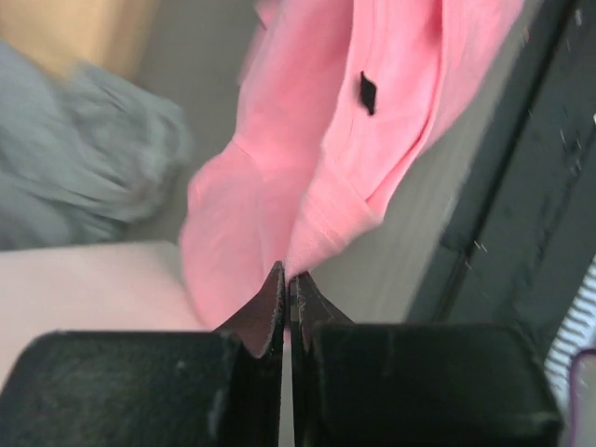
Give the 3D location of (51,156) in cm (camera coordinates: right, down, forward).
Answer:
(-22.5, -6.2, 32.9)

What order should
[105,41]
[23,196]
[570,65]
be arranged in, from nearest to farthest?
[570,65] → [23,196] → [105,41]

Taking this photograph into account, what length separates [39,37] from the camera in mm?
418

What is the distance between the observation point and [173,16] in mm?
396

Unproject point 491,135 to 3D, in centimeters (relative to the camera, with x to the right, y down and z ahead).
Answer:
(18.6, -8.7, 35.0)

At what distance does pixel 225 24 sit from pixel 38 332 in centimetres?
33.7

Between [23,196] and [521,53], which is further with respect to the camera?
[23,196]

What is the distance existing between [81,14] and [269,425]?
0.46m

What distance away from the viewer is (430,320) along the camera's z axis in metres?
0.37

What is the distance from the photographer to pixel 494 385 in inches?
1.22

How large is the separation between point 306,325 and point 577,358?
0.38 m

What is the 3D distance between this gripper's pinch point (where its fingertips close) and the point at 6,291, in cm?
18.7

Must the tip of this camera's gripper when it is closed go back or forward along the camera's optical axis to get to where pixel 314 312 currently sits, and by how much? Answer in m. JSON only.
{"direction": "back", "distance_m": 0.056}

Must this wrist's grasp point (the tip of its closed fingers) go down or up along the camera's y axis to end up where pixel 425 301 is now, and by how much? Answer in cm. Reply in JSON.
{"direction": "down", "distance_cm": 5.8}

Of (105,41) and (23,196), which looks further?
(105,41)

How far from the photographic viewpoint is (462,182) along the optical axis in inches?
13.99

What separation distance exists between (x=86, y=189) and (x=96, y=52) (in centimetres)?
17.3

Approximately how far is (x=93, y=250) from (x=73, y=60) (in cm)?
20.5

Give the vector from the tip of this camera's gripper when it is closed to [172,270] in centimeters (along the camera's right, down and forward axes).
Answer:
(-12.6, 2.8, 22.6)

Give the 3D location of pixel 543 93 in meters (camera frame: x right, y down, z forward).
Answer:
(0.229, -0.123, 0.338)

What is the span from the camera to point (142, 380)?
0.03 metres

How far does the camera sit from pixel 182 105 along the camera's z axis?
39.8 cm

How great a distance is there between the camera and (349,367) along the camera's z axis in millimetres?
32

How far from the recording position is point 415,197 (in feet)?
1.18

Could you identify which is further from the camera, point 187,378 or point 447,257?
point 447,257

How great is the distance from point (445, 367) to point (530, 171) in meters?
0.38

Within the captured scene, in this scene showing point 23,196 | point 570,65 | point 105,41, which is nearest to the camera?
point 570,65
